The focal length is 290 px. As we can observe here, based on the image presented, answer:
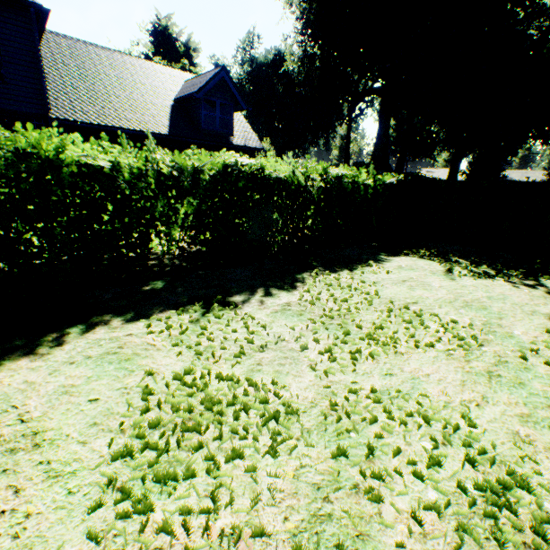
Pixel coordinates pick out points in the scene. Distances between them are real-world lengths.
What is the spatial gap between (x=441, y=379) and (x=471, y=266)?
5.76 meters

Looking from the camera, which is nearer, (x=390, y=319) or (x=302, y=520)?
(x=302, y=520)

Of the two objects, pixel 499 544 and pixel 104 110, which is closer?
pixel 499 544

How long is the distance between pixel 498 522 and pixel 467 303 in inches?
165

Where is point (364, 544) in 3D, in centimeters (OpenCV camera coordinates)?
(54, 161, 170)

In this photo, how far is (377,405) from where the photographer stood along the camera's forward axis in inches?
115

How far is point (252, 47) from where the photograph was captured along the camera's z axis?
56.1 m

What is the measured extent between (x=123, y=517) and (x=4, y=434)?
4.04 feet

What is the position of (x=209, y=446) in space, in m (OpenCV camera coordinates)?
(-0.49, 1.28, 2.12)

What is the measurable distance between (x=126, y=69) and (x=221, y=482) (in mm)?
19790

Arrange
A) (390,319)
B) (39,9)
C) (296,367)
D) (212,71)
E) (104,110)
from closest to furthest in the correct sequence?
1. (296,367)
2. (390,319)
3. (39,9)
4. (104,110)
5. (212,71)

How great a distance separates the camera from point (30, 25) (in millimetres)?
10224

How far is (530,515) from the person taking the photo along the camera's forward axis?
1976 mm

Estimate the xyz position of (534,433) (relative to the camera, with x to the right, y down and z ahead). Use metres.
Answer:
(2.40, 1.47, 2.64)

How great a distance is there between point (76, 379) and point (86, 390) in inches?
9.1

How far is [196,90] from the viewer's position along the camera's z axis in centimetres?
1433

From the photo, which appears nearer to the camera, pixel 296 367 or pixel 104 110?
pixel 296 367

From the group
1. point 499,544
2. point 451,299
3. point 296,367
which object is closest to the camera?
point 499,544

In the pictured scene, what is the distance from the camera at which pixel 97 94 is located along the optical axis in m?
13.1

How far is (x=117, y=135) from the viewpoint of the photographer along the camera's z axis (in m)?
12.8

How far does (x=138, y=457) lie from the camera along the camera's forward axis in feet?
6.56

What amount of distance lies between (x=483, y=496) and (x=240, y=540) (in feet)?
5.81

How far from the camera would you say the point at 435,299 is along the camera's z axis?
210 inches
